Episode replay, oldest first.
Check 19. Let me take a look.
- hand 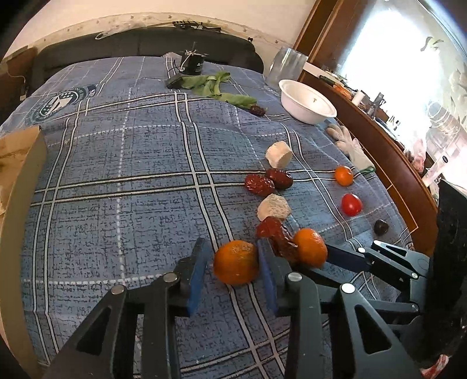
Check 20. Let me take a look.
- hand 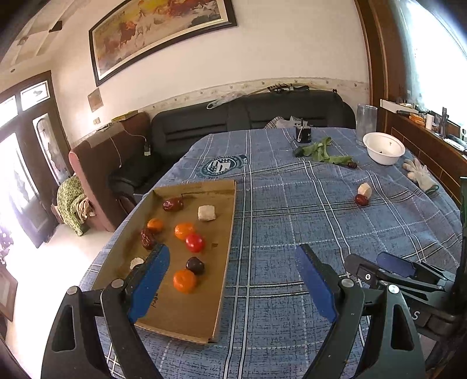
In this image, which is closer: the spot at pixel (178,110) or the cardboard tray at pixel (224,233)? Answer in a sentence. The spot at pixel (178,110) and the cardboard tray at pixel (224,233) differ in depth, and the closer of them is the cardboard tray at pixel (224,233).
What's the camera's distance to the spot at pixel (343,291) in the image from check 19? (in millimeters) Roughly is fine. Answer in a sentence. By my estimate, the spot at pixel (343,291) in the image from check 19 is 61 millimeters from the camera.
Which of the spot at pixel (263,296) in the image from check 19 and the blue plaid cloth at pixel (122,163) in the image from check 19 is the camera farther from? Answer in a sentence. Of the spot at pixel (263,296) in the image from check 19 and the blue plaid cloth at pixel (122,163) in the image from check 19, the one with the larger depth is the blue plaid cloth at pixel (122,163) in the image from check 19.
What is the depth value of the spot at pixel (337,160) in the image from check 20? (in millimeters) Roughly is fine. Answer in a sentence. Relative to the camera, the spot at pixel (337,160) in the image from check 20 sits at a depth of 420 millimeters.
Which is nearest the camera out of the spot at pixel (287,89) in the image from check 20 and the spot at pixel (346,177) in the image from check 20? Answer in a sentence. Out of the spot at pixel (287,89) in the image from check 20 and the spot at pixel (346,177) in the image from check 20, closest to the camera is the spot at pixel (346,177) in the image from check 20.
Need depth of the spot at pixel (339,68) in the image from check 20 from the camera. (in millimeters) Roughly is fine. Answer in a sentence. The camera is separated from the spot at pixel (339,68) in the image from check 20 by 1085 millimeters.
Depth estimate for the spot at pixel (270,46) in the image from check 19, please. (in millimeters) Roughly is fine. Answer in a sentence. The estimated depth of the spot at pixel (270,46) in the image from check 19 from the camera is 1075 millimeters.
